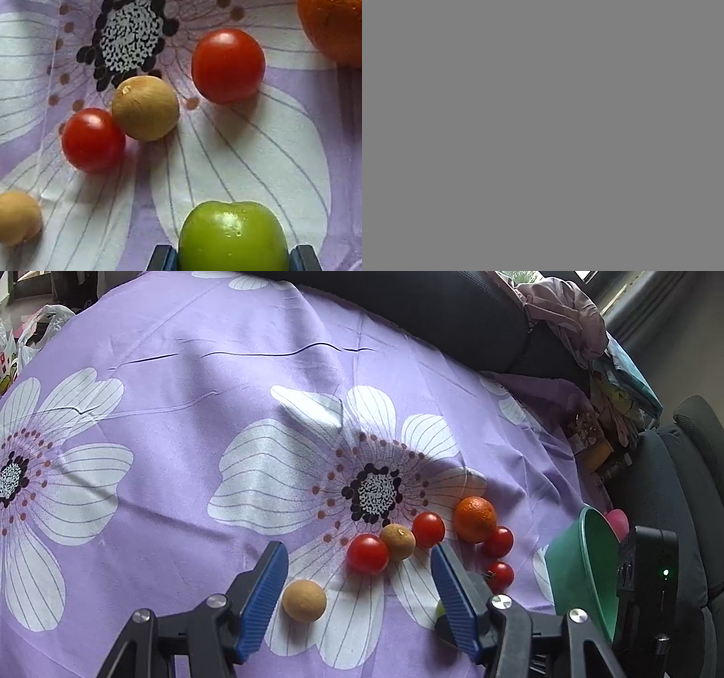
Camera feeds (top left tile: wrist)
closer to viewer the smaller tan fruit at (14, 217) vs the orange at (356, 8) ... The orange.
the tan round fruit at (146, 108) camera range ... 148 mm.
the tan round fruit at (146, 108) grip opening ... 28 mm.
